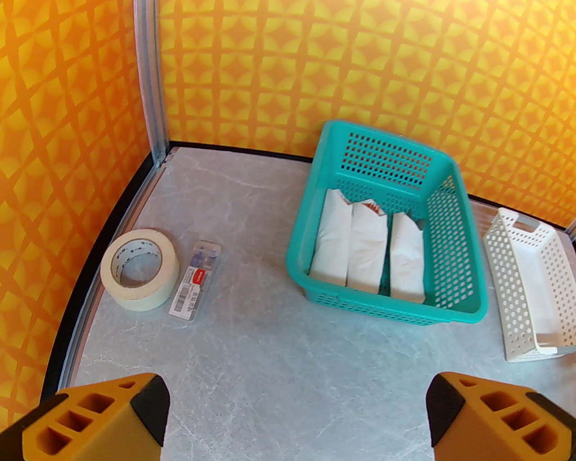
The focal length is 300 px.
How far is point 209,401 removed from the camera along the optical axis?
1.030 feet

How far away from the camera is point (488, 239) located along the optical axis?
19.70 inches

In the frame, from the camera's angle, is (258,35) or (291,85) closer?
(258,35)

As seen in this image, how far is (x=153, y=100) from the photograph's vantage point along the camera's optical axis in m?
0.490

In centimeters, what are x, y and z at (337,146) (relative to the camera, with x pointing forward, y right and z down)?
(53.8, 8.7, -17.2)

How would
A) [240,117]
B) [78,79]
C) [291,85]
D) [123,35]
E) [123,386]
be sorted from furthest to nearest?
[240,117] > [291,85] > [123,35] > [78,79] > [123,386]

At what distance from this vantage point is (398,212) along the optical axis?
53.6 centimetres

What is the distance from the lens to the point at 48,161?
282 millimetres

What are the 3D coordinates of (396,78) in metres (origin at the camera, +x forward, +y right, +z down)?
(0.454, 0.189, -0.287)

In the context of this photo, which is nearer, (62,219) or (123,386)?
(123,386)

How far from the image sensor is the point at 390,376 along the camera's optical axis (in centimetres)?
35.5

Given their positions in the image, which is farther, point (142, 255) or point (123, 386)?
point (142, 255)

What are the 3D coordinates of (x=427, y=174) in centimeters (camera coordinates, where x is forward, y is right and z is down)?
(53.8, 26.7, -12.7)

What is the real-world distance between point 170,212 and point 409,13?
52.9 centimetres

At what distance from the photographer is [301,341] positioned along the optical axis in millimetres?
376

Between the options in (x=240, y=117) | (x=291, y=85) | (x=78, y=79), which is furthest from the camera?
(x=240, y=117)

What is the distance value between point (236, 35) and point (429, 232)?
1.601 feet

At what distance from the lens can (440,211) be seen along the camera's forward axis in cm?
49.2

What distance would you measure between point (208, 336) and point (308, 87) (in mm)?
442

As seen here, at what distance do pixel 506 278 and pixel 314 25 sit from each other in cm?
54.0

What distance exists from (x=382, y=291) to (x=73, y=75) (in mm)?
554

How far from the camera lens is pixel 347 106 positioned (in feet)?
1.689

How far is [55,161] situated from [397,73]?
56.1cm
